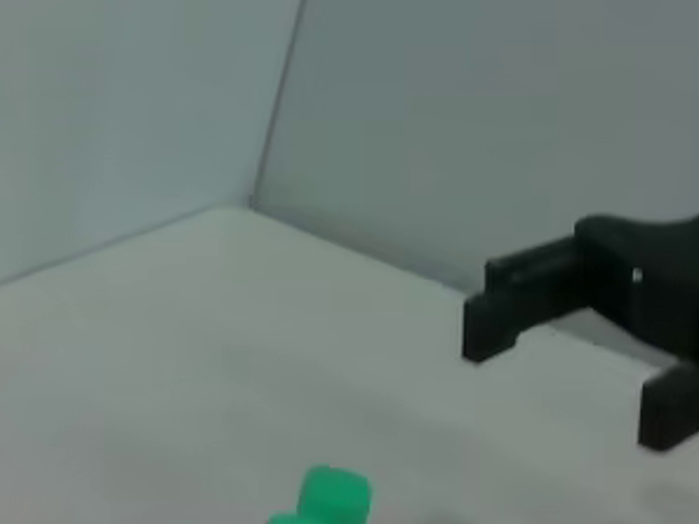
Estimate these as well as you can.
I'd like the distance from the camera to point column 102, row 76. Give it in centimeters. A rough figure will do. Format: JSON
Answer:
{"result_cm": 81}
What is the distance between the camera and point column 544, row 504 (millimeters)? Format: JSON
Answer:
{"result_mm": 735}
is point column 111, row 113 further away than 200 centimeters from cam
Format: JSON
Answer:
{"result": false}
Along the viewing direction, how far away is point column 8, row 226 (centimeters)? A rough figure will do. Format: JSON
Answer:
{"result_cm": 78}
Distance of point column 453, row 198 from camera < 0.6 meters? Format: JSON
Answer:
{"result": false}
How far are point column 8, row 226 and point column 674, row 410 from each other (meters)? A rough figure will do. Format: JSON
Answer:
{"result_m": 0.45}
